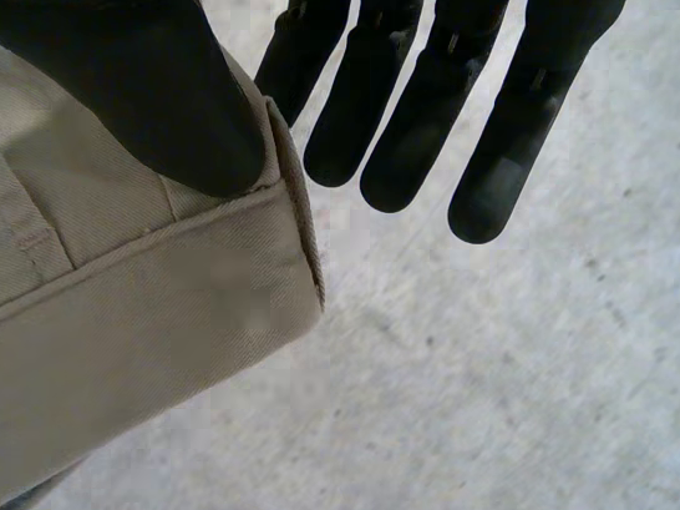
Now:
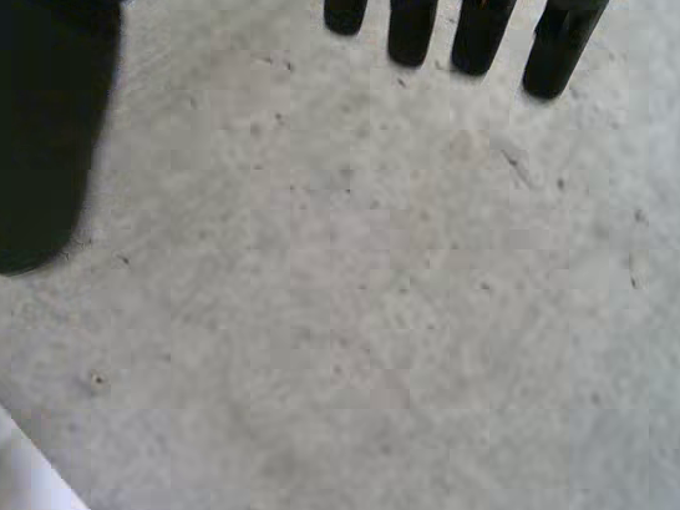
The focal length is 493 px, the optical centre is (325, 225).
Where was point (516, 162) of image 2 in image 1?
[387, 328]
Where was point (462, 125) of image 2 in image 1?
[334, 303]
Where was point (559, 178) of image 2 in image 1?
[428, 336]
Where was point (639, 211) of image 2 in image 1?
[507, 353]
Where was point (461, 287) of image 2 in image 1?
[347, 449]
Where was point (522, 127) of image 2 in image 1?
[390, 296]
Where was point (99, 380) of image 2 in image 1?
out of view
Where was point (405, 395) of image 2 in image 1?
out of view
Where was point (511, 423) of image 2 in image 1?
out of view
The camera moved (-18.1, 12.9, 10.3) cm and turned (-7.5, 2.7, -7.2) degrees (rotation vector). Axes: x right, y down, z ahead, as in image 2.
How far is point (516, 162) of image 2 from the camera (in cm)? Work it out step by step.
Match in image 1: (387, 328)
Lens distortion: small
With the camera's turn undone = (387, 328) rotated by (7.5, -2.7, 7.2) degrees = (354, 267)
Disparity in x = 354 - 516 = -162 px
Pixels from centre = 354 - 325 = 29 px
Depth = (focal length * move right - pixels from centre * move ahead) / disparity = (493 * (-18.1) - 29 * 10.3) / (-162) = (-8923.3 - 298.7) / (-162) = -9222 / (-162) = 56.9 cm
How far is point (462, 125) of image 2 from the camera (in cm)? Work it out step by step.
Match in image 1: (334, 303)
Lens distortion: small
With the camera's turn undone = (334, 303) rotated by (7.5, -2.7, 7.2) degrees = (305, 237)
Disparity in x = 305 - 462 = -157 px
Pixels from centre = 305 - 325 = -20 px
Depth = (focal length * move right - pixels from centre * move ahead) / disparity = (493 * (-18.1) - (-20) * 10.3) / (-157) = (-8923.3 - (-206)) / (-157) = -8717.3 / (-157) = 55.5 cm
